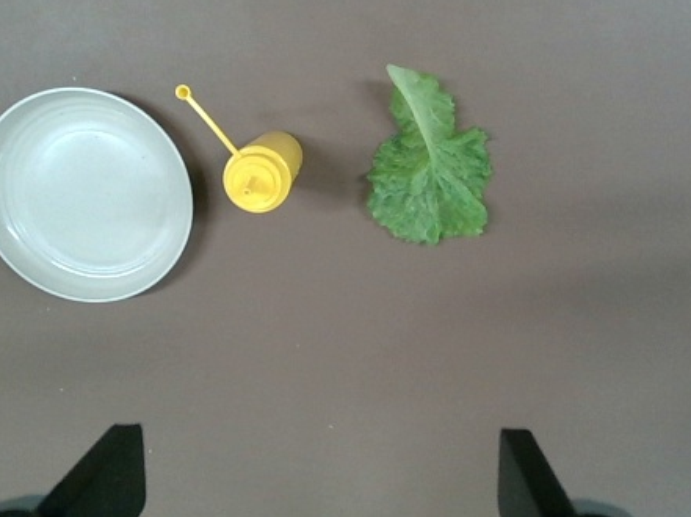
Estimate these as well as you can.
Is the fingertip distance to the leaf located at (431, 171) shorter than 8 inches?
nope
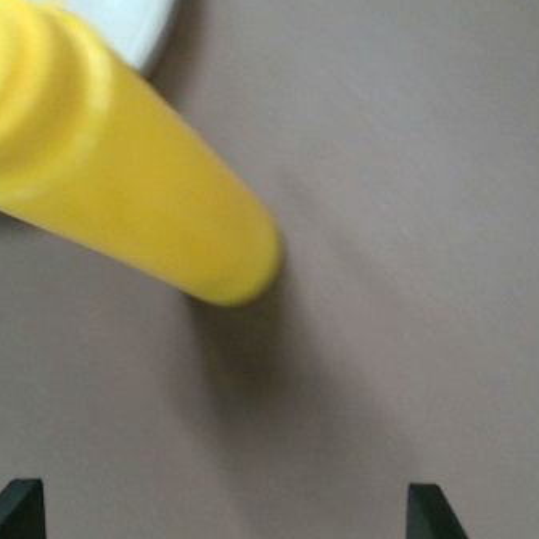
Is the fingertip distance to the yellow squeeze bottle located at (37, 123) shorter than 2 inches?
nope
